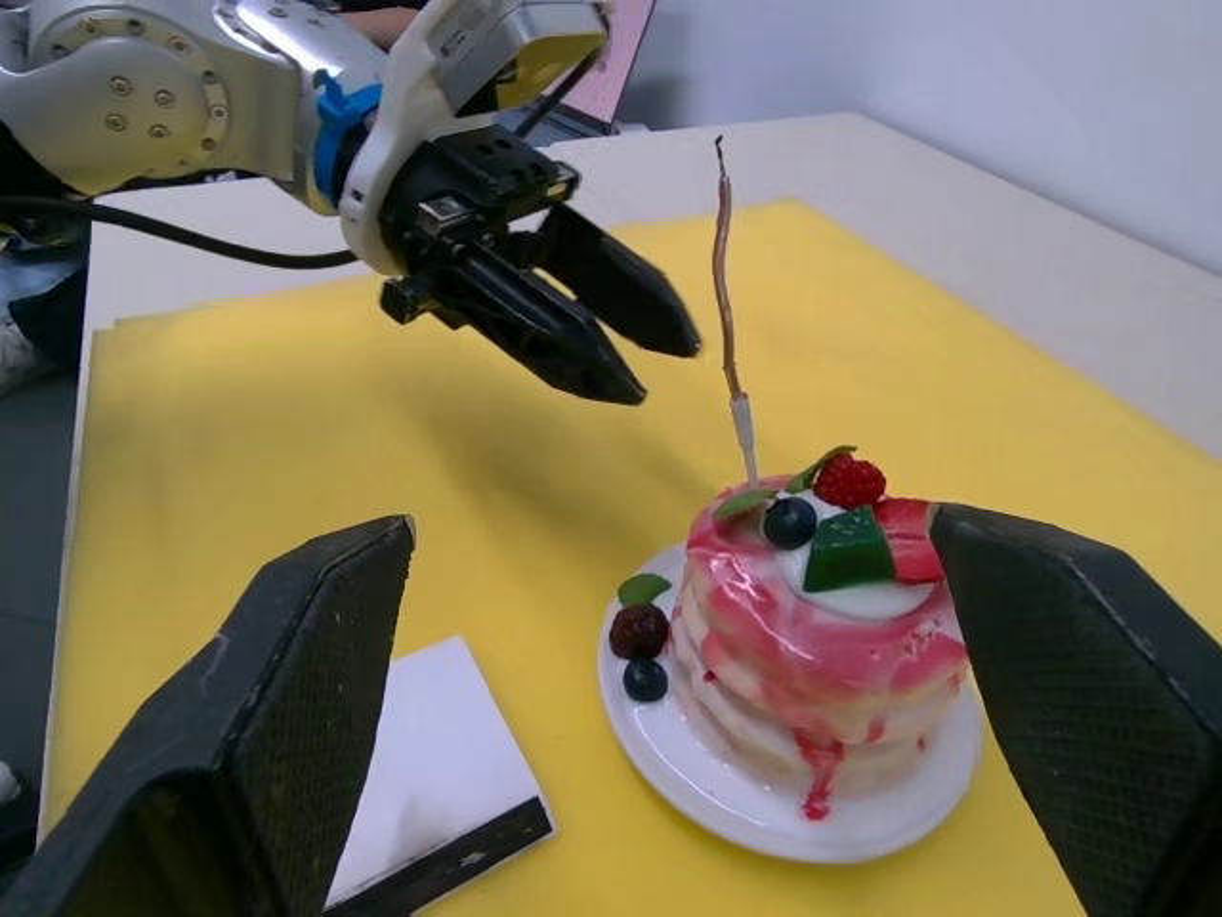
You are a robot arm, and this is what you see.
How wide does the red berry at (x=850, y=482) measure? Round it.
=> About 2 centimetres, judging by the image.
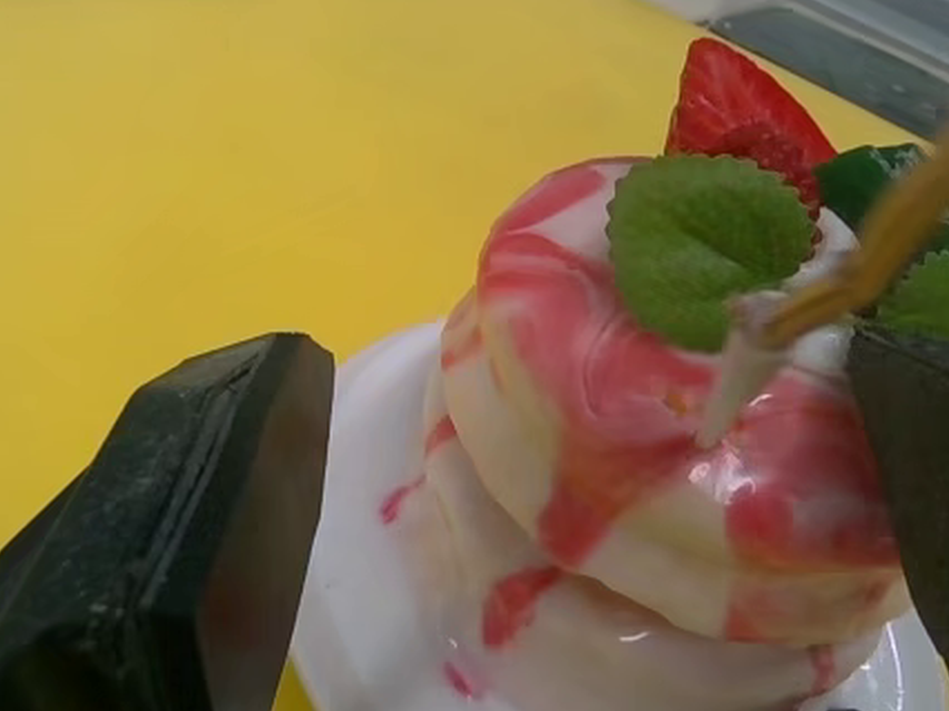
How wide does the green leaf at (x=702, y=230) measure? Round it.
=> About 2 centimetres, judging by the image.
